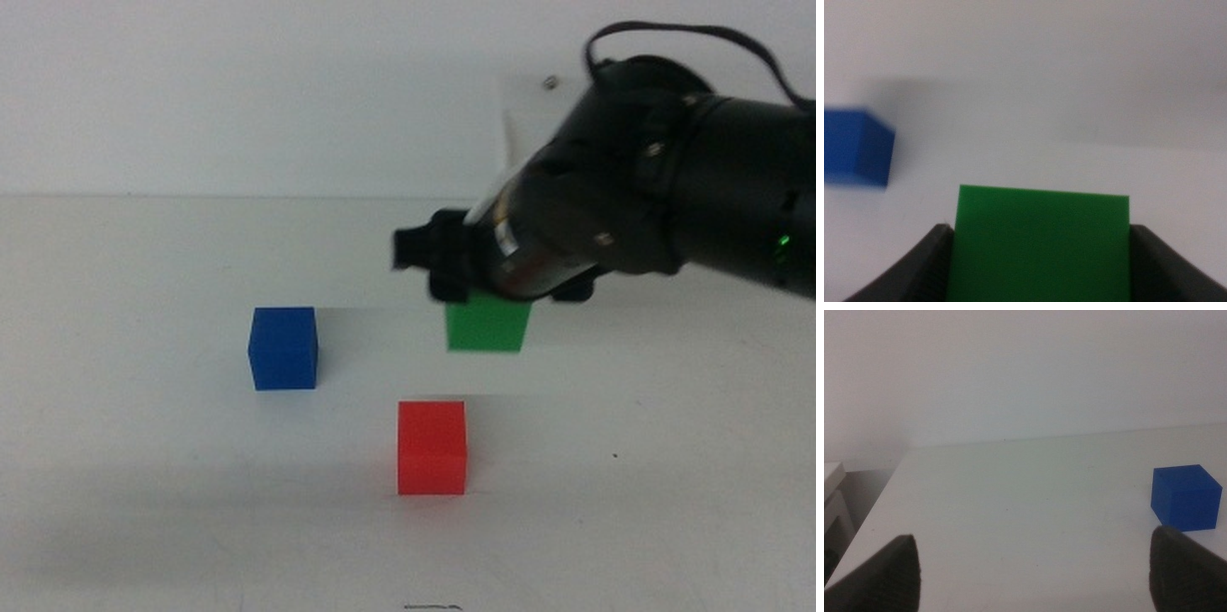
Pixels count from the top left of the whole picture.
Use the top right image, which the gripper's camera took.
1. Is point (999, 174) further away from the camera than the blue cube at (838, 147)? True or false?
True.
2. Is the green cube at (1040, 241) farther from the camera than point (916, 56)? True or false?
False.
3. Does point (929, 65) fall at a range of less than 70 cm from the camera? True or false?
True.
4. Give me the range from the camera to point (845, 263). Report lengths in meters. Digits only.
0.28
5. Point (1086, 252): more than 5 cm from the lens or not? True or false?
True.
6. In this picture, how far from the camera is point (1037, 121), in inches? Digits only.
12
